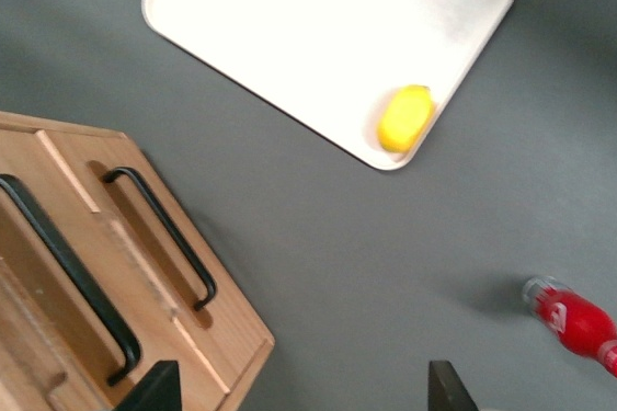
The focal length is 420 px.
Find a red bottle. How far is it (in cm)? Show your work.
Pixel: (582, 327)
Edges: (572, 351), (600, 308)
Size in the image = √((600 - 572)² + (351 - 308)²) = 51 px
Real size ≈ 5.2 cm
Distance from the camera = focal length · real size / size in the image = 420 · 5.2 / 51 = 42.8 cm
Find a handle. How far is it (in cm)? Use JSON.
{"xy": [32, 212], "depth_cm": 28.1}
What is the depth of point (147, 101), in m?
0.544
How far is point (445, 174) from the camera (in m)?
0.517
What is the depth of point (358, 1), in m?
0.497
